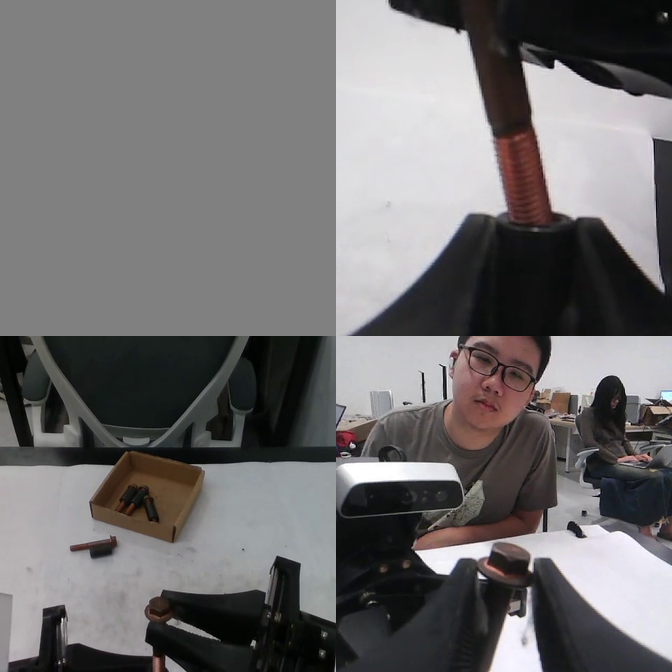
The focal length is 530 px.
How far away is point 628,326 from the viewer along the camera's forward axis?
0.253ft

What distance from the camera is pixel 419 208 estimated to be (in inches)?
20.30

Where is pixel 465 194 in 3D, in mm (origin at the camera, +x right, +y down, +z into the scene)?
(-39, 26, 546)

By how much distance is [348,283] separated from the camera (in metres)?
0.414

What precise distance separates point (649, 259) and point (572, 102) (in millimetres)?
341

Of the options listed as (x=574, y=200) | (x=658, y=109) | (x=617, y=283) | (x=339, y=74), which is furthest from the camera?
(x=339, y=74)

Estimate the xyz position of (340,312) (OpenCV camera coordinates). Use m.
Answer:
(-0.112, 0.099, 0.386)

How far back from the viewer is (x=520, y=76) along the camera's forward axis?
0.334 feet

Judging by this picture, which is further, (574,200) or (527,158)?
(574,200)

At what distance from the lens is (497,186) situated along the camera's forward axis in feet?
1.848

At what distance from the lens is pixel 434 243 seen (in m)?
0.466

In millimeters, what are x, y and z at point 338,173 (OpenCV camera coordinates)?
(-175, 5, 573)

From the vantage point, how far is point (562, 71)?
737 mm

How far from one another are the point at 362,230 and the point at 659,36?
39.7cm

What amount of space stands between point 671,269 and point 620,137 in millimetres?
291

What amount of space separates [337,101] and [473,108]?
19.8 centimetres

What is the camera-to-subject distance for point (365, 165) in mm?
592

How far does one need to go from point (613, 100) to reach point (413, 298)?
68.2 centimetres

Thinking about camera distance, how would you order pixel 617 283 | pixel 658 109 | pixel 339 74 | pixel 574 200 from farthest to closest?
pixel 339 74 > pixel 658 109 > pixel 574 200 > pixel 617 283

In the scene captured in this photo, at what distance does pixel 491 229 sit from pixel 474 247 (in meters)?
0.011

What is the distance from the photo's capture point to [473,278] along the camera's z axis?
0.092 meters

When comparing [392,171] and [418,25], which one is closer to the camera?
[392,171]

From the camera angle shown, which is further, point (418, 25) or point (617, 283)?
point (418, 25)
